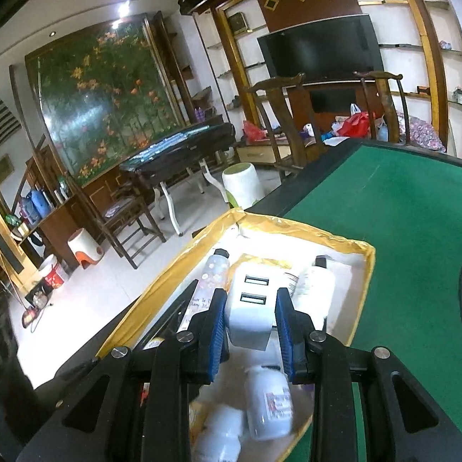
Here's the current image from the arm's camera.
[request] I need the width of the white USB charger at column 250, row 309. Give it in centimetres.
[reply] Roughly 2.3 cm.
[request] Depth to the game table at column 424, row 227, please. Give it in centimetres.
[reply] About 22.8 cm.
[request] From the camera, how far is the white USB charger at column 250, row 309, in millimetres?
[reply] Around 94 mm.
